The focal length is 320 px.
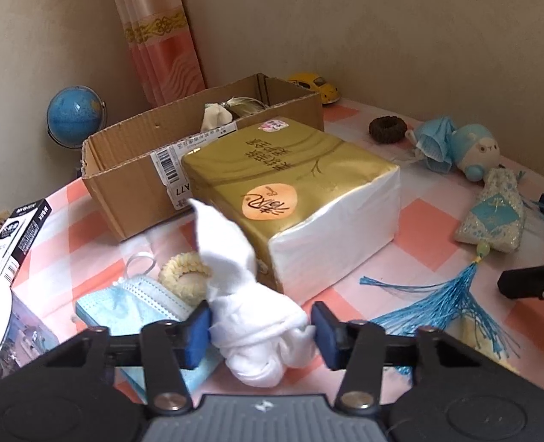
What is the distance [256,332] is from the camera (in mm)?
124

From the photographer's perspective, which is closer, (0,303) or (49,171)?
(0,303)

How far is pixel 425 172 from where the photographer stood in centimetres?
26.3

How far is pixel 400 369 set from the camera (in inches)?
5.36

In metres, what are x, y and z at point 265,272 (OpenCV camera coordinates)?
(-0.003, 0.027, 0.168)

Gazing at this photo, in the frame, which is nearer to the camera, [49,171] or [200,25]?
[200,25]

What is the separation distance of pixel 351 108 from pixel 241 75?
36.5cm

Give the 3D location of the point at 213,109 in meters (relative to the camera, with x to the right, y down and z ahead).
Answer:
(-0.058, -0.112, 0.303)

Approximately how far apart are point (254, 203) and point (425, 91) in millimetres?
292

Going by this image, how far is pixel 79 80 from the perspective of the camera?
0.934 meters

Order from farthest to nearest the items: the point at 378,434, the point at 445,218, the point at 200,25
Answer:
1. the point at 200,25
2. the point at 445,218
3. the point at 378,434

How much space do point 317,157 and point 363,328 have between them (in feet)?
0.387

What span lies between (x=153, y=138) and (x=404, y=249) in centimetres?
29.5

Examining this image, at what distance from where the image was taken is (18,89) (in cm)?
79.8

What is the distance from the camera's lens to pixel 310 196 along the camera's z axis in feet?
0.534

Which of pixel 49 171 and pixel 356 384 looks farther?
pixel 49 171

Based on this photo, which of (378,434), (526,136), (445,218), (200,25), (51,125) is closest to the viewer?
(378,434)

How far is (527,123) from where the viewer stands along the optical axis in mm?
232

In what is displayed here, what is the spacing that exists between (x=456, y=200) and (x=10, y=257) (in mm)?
434

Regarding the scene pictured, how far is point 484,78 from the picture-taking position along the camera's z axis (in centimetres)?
25.2

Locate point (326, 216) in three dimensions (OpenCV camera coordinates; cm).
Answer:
(2.7, -0.2, 15.6)

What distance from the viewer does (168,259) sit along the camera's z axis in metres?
0.234

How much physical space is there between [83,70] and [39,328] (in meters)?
1.125
